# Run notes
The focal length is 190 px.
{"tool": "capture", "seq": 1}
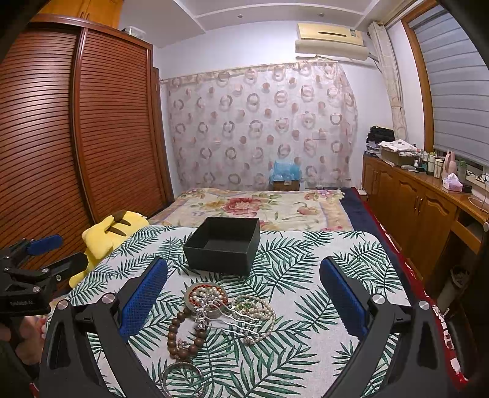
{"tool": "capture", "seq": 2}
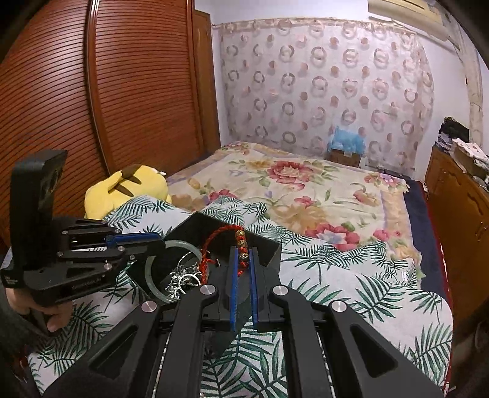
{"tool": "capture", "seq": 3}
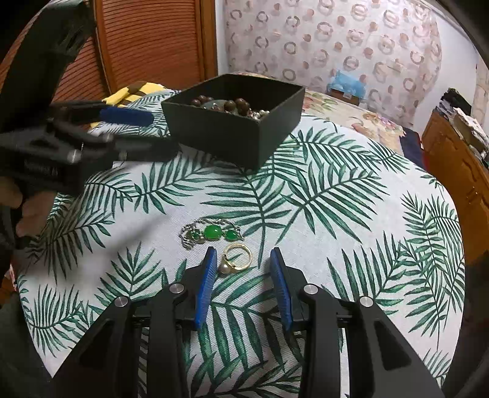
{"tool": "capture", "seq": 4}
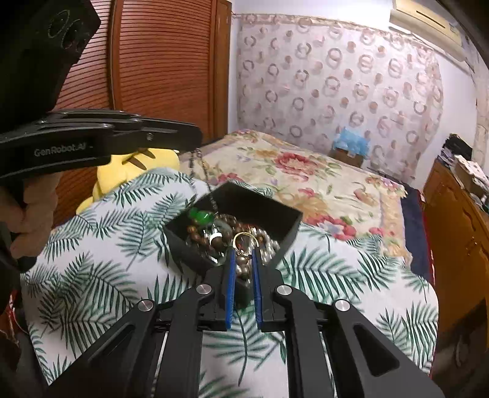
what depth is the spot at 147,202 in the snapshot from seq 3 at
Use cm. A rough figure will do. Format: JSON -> {"value_cm": 16}
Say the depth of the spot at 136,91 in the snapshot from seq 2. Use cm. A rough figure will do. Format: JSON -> {"value_cm": 73}
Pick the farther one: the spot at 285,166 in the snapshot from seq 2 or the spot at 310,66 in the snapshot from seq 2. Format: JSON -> {"value": "spot at 310,66 in the snapshot from seq 2"}
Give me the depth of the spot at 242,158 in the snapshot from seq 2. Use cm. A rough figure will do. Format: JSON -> {"value_cm": 122}
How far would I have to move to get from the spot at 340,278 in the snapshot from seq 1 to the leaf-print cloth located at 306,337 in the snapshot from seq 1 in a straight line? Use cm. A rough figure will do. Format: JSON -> {"value_cm": 19}
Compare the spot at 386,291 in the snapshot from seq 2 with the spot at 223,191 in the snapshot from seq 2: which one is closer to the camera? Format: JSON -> {"value": "spot at 386,291 in the snapshot from seq 2"}
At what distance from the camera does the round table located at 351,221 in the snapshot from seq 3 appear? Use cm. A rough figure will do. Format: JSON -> {"value_cm": 15}
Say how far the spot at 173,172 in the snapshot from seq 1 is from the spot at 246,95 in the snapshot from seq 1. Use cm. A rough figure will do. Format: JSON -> {"value_cm": 137}
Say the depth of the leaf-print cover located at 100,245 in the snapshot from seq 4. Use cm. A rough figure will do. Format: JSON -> {"value_cm": 25}
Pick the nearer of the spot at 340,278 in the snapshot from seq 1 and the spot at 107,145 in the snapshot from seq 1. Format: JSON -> {"value": "spot at 340,278 in the snapshot from seq 1"}
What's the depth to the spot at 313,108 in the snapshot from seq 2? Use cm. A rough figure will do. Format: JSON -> {"value_cm": 162}
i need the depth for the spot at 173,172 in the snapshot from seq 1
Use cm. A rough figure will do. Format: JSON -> {"value_cm": 242}
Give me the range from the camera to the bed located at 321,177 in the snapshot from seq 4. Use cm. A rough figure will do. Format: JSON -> {"value_cm": 101}
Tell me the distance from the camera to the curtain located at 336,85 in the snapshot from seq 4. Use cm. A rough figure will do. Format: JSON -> {"value_cm": 142}
